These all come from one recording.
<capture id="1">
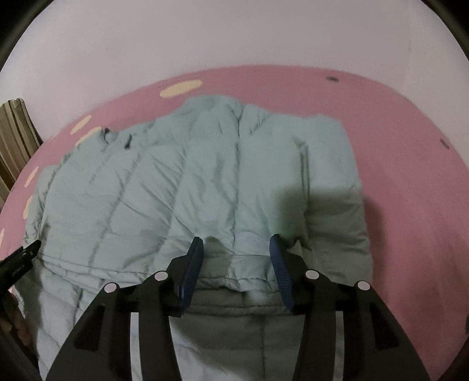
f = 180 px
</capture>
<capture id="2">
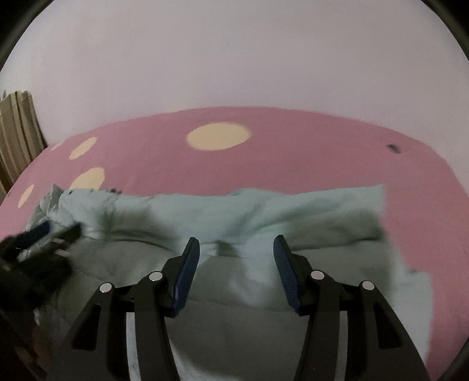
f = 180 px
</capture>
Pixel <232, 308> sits 12 centimeters from the camera.
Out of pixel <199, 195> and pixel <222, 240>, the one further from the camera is pixel <199, 195>.
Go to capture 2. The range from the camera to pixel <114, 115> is 49 centimeters.
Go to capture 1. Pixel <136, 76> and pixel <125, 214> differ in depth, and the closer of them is pixel <125, 214>.
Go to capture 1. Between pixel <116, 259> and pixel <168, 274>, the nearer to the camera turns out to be pixel <168, 274>.
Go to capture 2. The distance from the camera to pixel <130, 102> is 45 centimeters.
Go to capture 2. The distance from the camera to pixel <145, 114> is 47 centimeters.
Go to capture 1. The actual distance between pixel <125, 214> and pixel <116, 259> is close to 4 centimeters.
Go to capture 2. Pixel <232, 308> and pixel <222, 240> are 6 centimeters apart.
